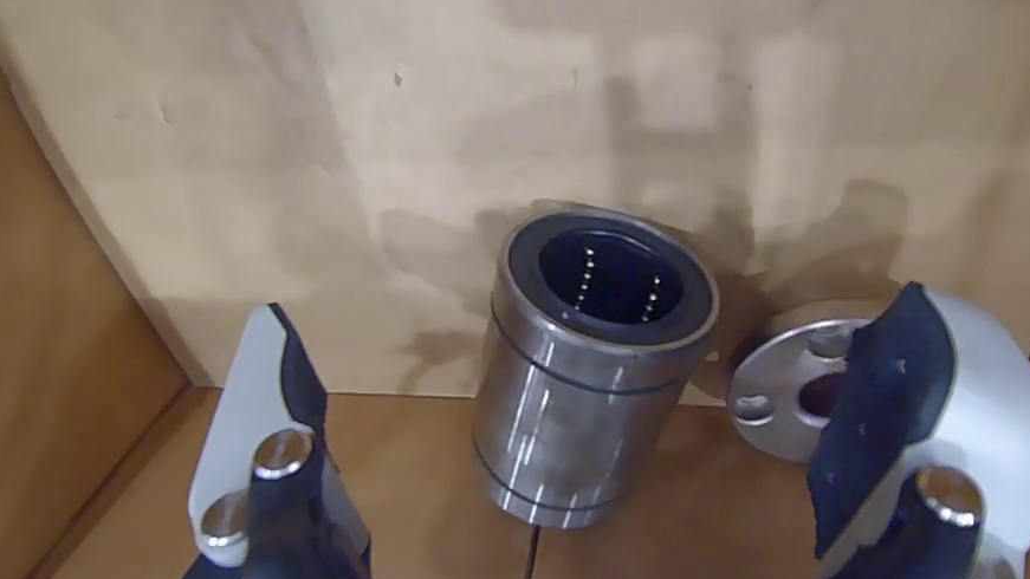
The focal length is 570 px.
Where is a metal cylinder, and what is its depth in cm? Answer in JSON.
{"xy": [580, 366], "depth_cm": 11.3}
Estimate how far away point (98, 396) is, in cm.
18.0
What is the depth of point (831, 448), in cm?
9.9
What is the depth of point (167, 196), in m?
0.162
